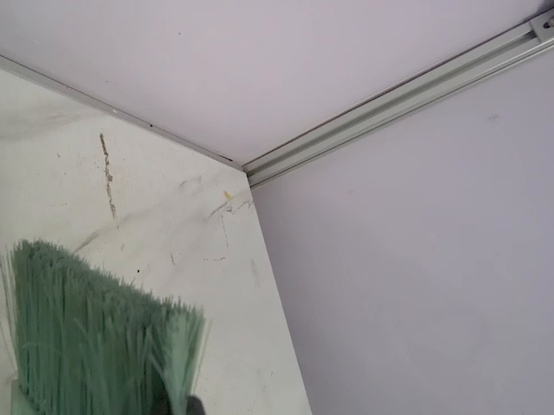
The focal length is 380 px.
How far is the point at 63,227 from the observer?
0.226 meters

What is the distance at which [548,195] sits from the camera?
0.491 metres

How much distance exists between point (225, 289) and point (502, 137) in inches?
14.10

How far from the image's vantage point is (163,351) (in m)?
0.087

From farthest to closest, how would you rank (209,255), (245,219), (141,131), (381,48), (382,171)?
(382,171)
(245,219)
(381,48)
(209,255)
(141,131)

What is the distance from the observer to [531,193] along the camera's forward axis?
0.496 metres

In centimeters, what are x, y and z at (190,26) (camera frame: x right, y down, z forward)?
(-7.2, -13.8, 30.1)

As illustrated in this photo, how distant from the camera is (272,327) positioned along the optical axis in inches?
18.12

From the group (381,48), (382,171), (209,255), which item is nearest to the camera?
(209,255)

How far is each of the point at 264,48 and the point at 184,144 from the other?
0.140 meters

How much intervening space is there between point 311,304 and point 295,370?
112mm

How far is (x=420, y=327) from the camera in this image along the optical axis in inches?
20.51

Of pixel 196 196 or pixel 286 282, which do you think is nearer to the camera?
pixel 196 196

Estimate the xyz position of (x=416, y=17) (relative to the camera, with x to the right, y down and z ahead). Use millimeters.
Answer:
(127, -172, 412)

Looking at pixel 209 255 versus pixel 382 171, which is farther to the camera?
pixel 382 171

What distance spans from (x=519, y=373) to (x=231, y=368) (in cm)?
31.9

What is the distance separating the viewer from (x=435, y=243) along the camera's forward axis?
52.4cm

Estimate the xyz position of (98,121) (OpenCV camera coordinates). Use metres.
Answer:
(-0.149, -0.068, 0.292)

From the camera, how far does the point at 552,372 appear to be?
474mm

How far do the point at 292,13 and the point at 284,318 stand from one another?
325mm

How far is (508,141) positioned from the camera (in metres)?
0.508

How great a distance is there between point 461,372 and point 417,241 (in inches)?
5.66

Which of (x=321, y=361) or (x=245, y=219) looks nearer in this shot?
(x=245, y=219)
